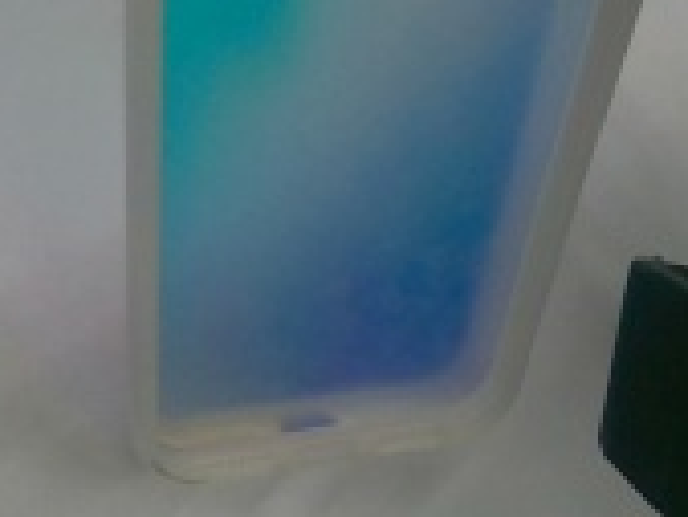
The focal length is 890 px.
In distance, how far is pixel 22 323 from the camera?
17.2cm

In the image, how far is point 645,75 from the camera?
1.211 feet

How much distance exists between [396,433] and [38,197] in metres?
0.097

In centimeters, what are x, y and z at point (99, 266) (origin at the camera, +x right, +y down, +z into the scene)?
(-5.4, 0.2, 18.9)

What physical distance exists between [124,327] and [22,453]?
3.7cm

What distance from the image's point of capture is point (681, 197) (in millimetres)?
339

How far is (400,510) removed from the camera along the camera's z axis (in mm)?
203

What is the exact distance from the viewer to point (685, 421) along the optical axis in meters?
0.096

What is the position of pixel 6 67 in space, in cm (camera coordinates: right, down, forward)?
(-8.1, -4.6, 20.3)

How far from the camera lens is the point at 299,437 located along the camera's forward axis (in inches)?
7.44

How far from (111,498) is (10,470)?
0.81 inches

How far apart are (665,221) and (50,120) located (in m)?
0.214

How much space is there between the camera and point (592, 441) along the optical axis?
0.821ft

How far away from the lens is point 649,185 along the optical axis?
331 mm

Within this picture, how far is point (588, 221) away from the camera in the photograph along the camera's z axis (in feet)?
0.987

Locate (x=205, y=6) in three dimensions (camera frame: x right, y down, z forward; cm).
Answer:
(-1.9, -3.4, 11.9)
